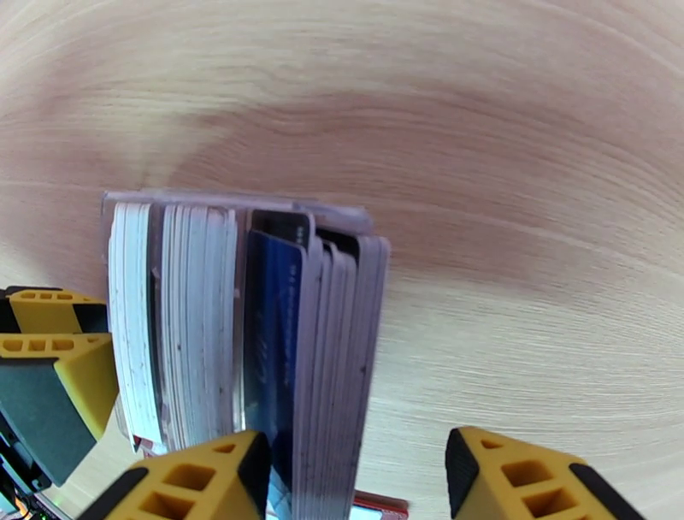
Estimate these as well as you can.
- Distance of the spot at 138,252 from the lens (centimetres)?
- 9.3cm.
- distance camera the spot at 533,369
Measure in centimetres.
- 14.4cm.
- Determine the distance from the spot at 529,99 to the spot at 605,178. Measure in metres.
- 0.050m.
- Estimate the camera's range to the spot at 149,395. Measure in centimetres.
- 10.1cm.
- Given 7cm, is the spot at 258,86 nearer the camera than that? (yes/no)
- No.
